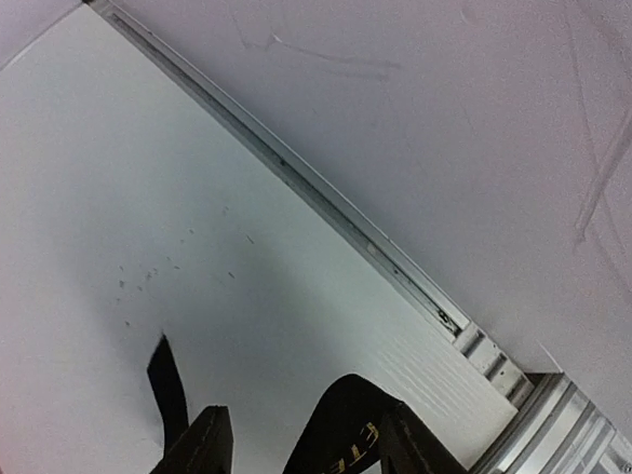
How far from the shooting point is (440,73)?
14.5 centimetres

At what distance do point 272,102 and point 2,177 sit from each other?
0.32 meters

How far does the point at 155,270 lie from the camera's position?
0.28 meters

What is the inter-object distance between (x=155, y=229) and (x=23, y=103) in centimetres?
28.2

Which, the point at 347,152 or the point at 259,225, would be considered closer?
the point at 347,152

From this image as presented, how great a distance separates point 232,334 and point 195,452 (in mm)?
205

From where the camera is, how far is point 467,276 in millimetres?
243

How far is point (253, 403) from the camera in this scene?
0.826ft

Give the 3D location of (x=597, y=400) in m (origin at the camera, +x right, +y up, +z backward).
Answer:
(0.217, -0.124, -0.210)

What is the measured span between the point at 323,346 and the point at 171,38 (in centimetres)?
34.4

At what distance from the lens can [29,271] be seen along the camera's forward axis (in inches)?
10.97

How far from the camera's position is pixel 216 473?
73 millimetres

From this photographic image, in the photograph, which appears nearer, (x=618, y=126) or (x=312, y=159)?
(x=618, y=126)

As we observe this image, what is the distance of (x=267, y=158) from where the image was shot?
0.31m

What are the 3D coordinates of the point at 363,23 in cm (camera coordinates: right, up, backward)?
(2.3, 10.0, -15.4)

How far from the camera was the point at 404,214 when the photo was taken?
0.822ft

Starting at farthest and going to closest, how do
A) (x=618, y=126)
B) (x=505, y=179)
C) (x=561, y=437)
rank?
(x=561, y=437), (x=505, y=179), (x=618, y=126)
